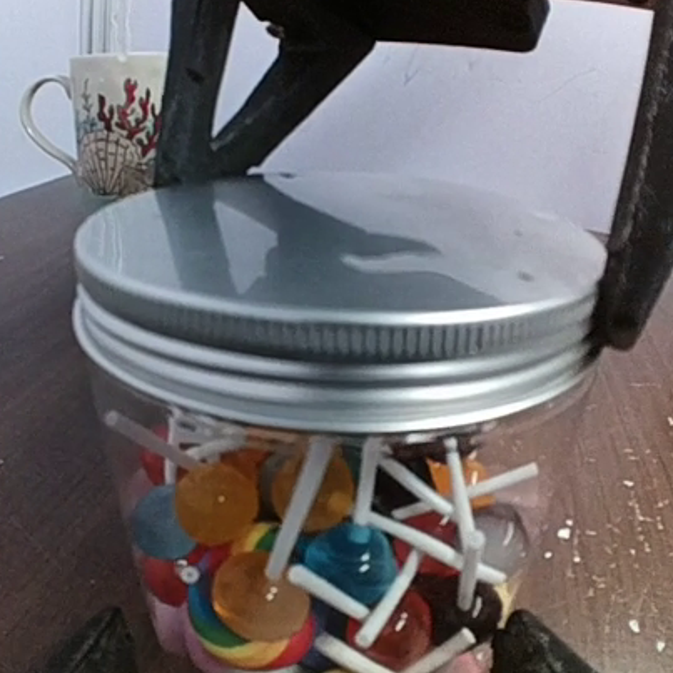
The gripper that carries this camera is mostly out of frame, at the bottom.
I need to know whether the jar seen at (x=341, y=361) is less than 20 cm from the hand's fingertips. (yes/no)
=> Yes.
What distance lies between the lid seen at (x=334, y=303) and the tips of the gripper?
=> 7.0 cm.
